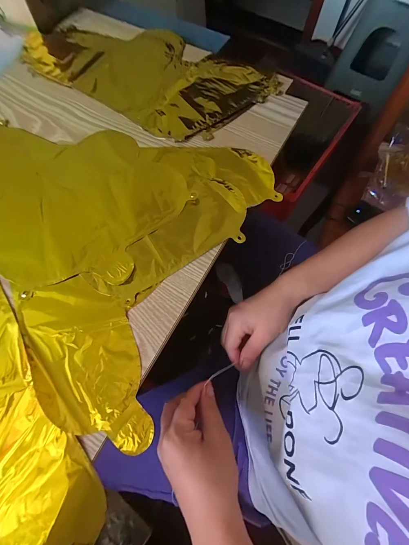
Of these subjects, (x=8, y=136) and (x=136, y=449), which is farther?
(x=8, y=136)

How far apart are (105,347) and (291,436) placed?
0.205 m

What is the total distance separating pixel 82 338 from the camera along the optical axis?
279 mm

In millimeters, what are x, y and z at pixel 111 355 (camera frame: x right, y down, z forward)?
(-98, 88, 273)

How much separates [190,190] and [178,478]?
317 millimetres

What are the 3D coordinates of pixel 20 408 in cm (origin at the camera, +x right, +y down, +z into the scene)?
(-18.0, 13.3, 25.3)

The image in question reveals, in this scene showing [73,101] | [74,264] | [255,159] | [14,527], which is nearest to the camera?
[14,527]

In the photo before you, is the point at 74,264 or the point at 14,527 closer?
the point at 14,527

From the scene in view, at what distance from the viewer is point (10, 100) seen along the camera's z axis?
42.8 centimetres

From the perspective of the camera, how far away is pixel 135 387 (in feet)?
0.856

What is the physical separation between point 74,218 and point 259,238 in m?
0.407

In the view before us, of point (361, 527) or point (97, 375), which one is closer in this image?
point (361, 527)

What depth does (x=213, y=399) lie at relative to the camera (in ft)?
0.927

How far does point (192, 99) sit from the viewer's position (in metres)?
0.422

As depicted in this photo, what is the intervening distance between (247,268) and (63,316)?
46.7cm

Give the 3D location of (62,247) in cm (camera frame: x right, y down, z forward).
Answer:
(-17.8, -3.2, 32.5)

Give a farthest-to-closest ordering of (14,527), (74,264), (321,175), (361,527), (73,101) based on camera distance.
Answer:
(321,175)
(73,101)
(74,264)
(14,527)
(361,527)

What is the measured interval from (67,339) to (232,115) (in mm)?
395

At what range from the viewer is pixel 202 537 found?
0.216 m

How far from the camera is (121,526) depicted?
58.4 cm

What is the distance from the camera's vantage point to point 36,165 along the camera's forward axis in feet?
1.220

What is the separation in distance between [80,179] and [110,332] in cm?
22.0

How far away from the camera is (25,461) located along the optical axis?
0.237m
